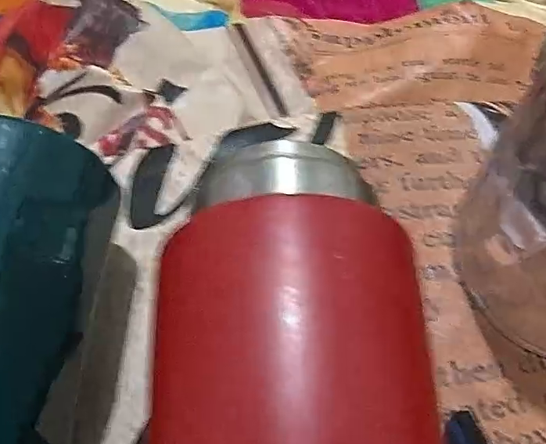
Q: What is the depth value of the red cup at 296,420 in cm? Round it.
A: 7
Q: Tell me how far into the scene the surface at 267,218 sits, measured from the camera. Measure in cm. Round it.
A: 9
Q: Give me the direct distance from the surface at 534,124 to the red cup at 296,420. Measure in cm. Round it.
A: 8
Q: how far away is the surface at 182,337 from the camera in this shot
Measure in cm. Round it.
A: 8
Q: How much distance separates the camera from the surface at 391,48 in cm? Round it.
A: 33
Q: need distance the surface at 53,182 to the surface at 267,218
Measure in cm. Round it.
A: 5
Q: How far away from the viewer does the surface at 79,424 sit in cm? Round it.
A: 13
